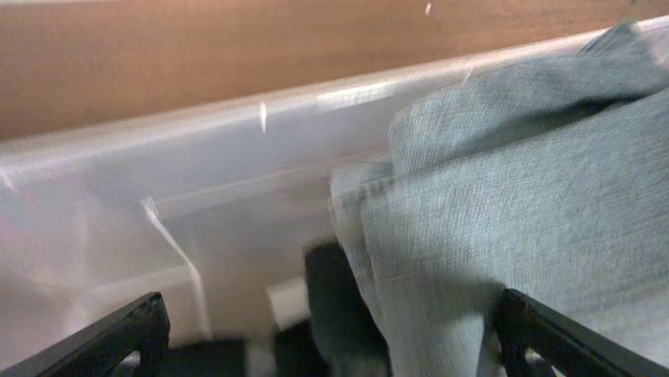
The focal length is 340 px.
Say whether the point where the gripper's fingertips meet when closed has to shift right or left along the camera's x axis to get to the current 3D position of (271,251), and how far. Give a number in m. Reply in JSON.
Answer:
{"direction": "left", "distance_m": 0.043}

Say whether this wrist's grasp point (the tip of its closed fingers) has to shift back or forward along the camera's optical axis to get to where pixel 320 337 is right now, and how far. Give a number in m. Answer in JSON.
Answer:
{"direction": "forward", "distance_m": 0.061}

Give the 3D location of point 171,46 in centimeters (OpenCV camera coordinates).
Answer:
(-15.5, -13.5, 32.0)

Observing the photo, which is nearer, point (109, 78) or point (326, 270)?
point (326, 270)

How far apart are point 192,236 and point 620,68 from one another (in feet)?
0.72

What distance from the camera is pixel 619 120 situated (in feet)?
0.35

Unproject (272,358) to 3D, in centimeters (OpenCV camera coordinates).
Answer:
(-3.0, 8.1, 16.3)

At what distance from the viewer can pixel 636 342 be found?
101 mm

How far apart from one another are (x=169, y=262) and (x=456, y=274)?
0.19 metres

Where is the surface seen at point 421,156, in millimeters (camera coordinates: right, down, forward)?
(26, -10, 101)

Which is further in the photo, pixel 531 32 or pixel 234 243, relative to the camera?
pixel 531 32

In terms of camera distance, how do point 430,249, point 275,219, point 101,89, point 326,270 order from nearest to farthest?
point 430,249
point 326,270
point 275,219
point 101,89

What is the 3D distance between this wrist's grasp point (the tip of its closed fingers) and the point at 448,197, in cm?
4.6

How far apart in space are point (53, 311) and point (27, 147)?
140 mm

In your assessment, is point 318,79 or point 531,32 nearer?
point 318,79

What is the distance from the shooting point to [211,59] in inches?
12.41

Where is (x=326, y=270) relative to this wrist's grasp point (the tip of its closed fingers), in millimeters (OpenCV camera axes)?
(-3, 7, 74)

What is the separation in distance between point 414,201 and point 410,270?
2.0 centimetres

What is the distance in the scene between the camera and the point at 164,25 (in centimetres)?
33.1

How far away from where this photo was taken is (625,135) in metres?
0.11

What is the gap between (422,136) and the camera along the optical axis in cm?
10.1

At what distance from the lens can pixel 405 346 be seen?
0.10 metres

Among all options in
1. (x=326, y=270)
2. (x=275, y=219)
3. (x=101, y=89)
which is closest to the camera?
(x=326, y=270)

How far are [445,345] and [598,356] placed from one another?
0.139ft

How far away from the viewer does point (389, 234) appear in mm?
97

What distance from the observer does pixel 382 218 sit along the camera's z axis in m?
0.10

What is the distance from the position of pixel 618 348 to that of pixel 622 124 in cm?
7.9
